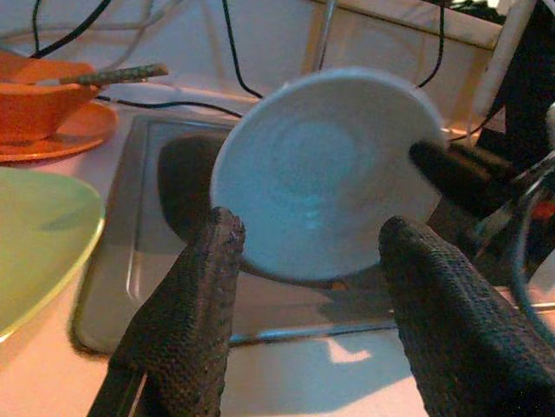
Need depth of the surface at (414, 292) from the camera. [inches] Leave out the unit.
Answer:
3.0
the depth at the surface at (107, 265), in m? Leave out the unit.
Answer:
0.190
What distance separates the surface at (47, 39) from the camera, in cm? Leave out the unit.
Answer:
43.3
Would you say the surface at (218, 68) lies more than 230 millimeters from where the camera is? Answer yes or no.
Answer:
Yes
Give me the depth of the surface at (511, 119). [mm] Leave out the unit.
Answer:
523
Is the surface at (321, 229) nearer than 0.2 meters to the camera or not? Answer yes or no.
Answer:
No
